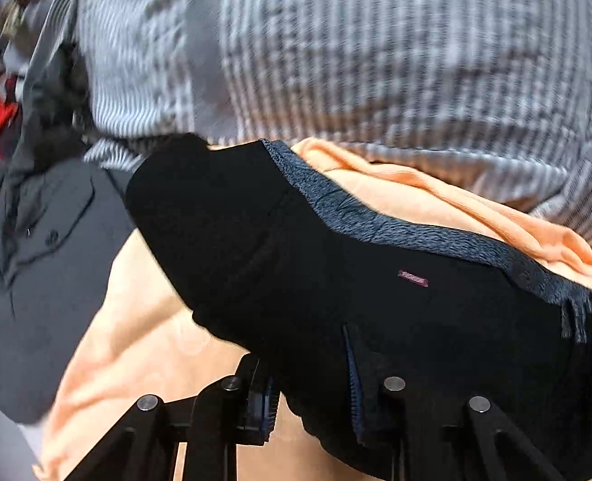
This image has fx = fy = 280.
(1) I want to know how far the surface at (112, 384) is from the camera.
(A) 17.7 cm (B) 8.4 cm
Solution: A
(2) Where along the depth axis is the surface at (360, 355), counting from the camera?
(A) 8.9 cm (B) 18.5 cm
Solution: A
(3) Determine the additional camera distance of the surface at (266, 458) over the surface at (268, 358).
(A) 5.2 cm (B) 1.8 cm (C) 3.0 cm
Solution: A
